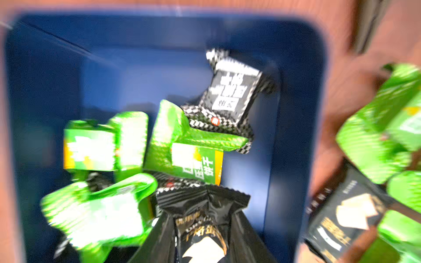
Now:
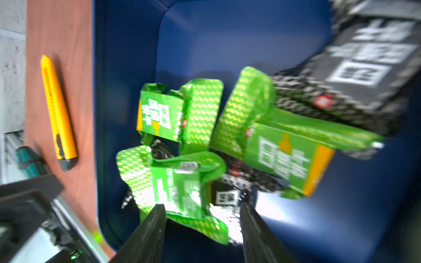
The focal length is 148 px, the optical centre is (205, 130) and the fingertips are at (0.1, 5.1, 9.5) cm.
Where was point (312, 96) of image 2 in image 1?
[209, 118]
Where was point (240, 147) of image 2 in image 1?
[170, 162]
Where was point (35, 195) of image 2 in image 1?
out of view
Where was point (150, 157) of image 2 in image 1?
[84, 192]
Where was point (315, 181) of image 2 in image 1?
[219, 176]
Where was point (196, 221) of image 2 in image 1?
[137, 237]
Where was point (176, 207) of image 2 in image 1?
[118, 232]
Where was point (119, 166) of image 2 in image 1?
[46, 211]
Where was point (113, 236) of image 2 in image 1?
out of view
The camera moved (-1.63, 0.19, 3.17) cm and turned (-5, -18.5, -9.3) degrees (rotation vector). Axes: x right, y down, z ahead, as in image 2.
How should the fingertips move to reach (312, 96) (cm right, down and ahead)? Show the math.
Same point in image 1: (209, 118)
Lens distortion: small
Without the rotation = (209, 118) rotated by (5, 18.5, 9.3) degrees = (262, 109)
Disparity in x = 262 - 312 = -50 px
Pixels from centre = 262 - 205 = 57 px
Depth = (focal length * move right - pixels from centre * move ahead) / disparity = (148 * (-1.63) - 57 * 3.17) / (-50) = (-241.24 - 180.69) / (-50) = -421.93 / (-50) = 8.4 cm
Right of the camera: about 6.2 cm
Down from the camera: about -1.8 cm
Offset = (right, down, depth) - fingertips = (6.2, -1.8, 8.4) - (0.1, 5.1, 9.5) = (6.1, -6.9, -1.1) cm
Between the fingers? no
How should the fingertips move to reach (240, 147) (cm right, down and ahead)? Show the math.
Same point in image 1: (170, 162)
Lens distortion: small
Without the rotation = (170, 162) rotated by (5, 18.5, 9.3) degrees = (215, 146)
Disparity in x = 215 - 240 = -25 px
Pixels from centre = 215 - 205 = 10 px
Depth = (focal length * move right - pixels from centre * move ahead) / disparity = (148 * (-1.63) - 10 * 3.17) / (-25) = (-241.24 - 31.7) / (-25) = -272.94 / (-25) = 10.9 cm
Right of the camera = (x - centre x) * depth / focal length = (240 - 205) * 10.9 / 148 = 2.6 cm
Down from the camera = (y - centre y) * depth / focal length = (147 - 130) * 10.9 / 148 = 1.3 cm
Offset = (right, down, depth) - fingertips = (2.6, 1.3, 10.9) - (0.1, 5.1, 9.5) = (2.5, -3.8, 1.4) cm
Between the fingers? no
